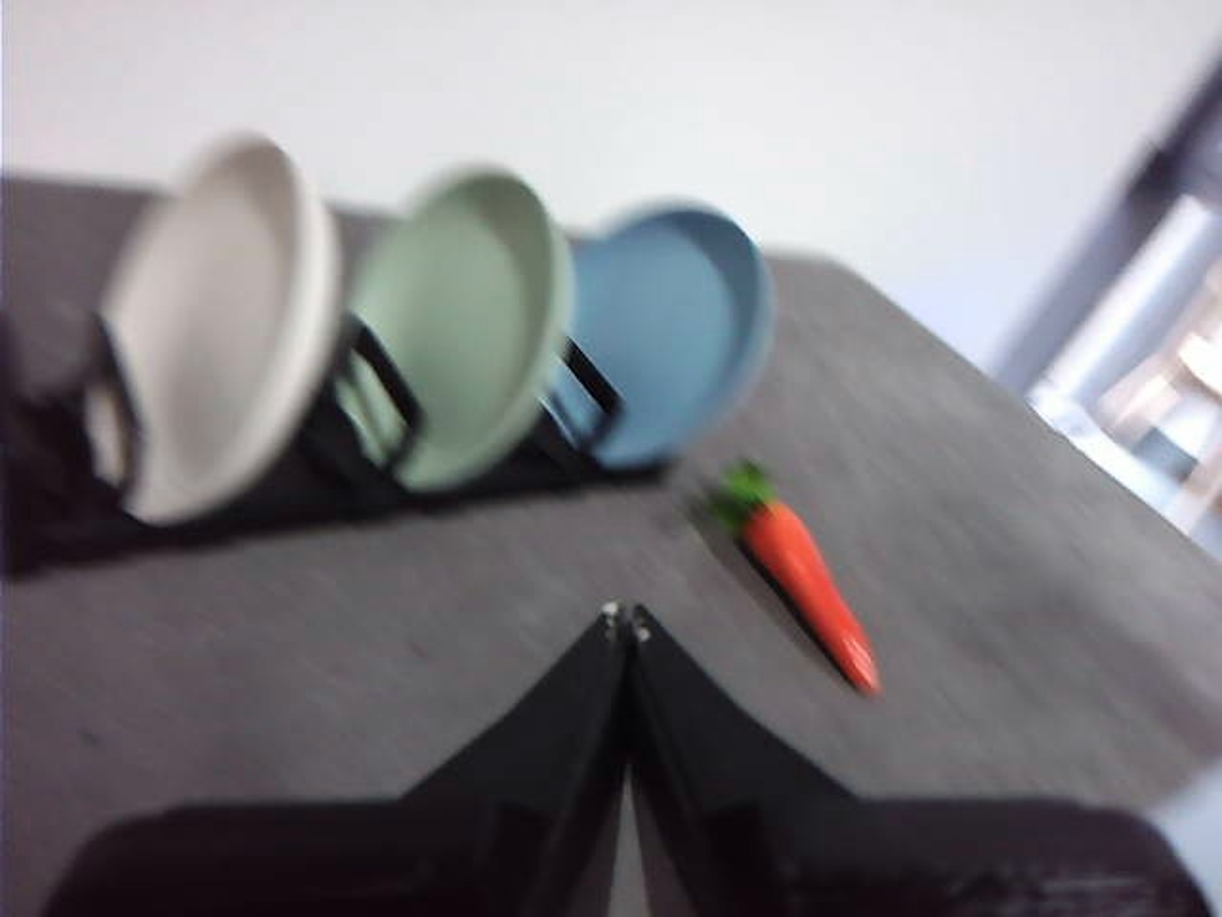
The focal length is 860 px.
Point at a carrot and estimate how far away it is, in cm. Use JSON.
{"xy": [770, 530], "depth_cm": 59.2}
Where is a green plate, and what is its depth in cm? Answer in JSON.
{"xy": [464, 287], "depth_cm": 54.2}
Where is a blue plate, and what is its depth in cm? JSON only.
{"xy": [673, 323], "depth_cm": 62.3}
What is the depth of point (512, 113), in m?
0.87
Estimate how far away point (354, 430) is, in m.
0.54
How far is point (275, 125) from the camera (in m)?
0.76
